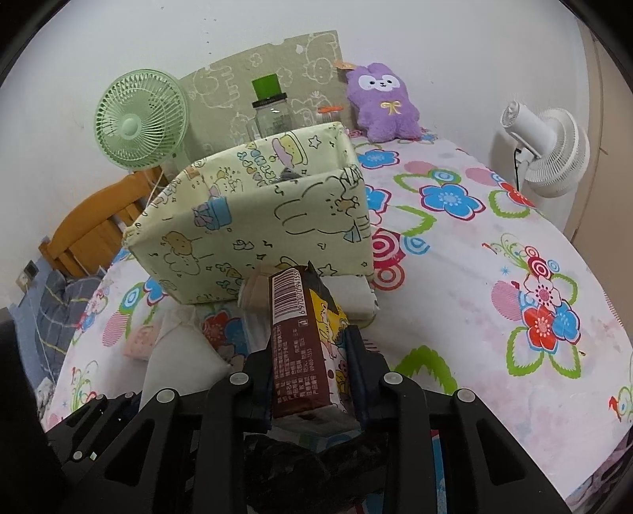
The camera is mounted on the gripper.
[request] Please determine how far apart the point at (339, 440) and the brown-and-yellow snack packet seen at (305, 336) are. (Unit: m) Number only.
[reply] 0.083
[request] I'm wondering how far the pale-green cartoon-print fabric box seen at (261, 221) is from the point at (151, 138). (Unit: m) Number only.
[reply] 0.380
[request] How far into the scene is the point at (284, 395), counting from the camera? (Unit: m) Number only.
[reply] 0.071
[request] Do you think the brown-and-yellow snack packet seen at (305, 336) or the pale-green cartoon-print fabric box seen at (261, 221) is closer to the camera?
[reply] brown-and-yellow snack packet
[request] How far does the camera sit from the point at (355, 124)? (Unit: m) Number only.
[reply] 0.536
